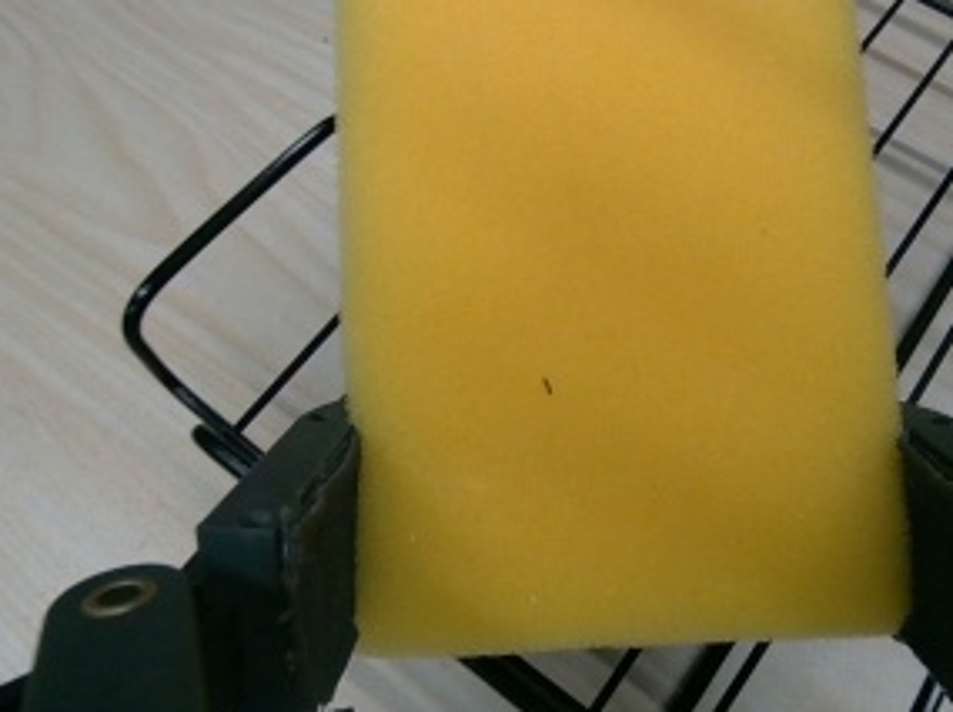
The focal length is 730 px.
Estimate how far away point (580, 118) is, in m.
0.09
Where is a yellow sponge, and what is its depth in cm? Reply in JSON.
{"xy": [616, 309], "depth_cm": 8.7}
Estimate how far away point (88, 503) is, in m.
0.17
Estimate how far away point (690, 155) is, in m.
0.09
